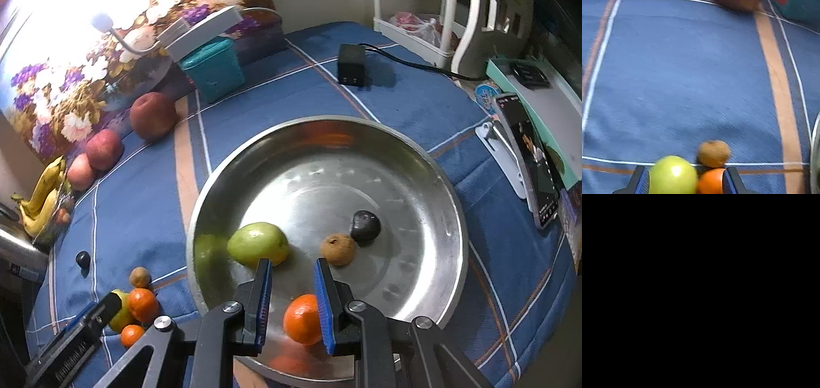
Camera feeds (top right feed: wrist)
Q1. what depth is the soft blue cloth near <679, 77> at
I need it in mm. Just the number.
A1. 217

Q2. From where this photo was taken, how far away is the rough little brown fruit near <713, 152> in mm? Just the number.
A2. 169

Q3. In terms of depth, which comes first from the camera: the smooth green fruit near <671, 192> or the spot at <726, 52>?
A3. smooth green fruit near <671, 192>

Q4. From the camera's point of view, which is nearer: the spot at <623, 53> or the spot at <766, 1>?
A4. spot at <623, 53>

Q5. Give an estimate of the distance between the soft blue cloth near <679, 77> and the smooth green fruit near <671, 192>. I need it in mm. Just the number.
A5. 118

